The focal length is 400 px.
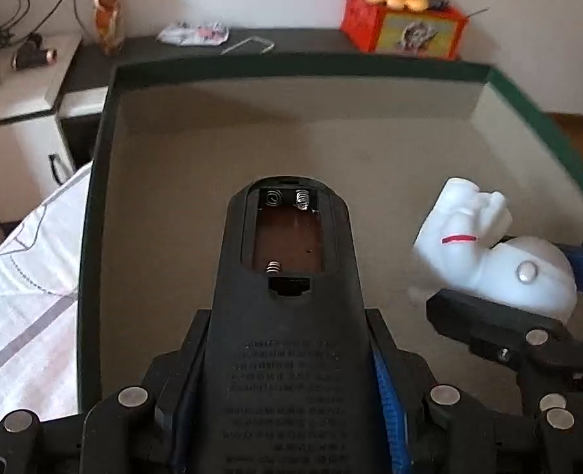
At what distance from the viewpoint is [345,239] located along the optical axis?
12.4 centimetres

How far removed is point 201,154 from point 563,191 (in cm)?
23.3

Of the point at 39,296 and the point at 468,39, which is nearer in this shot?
the point at 39,296

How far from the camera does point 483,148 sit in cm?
27.7

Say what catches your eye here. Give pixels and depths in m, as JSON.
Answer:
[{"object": "black remote", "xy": [288, 375], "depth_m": 0.086}, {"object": "large green-rimmed tray", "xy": [294, 67], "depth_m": 0.233}]

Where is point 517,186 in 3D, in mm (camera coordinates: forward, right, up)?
(254, 164, 35)

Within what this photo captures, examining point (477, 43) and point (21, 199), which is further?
point (477, 43)

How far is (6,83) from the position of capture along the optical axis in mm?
732

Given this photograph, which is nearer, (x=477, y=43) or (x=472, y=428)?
(x=472, y=428)

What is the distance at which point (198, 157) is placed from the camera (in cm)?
23.2

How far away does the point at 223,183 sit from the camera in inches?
8.73

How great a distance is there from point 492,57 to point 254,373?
166.1 centimetres

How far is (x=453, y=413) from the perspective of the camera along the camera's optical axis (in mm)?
72

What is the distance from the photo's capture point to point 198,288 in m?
0.17

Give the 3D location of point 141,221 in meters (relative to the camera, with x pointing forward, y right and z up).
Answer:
(0.190, -0.075, 0.007)

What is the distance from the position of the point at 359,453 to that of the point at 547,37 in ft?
6.09

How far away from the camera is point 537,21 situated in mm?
1222

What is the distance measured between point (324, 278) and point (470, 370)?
10.6cm
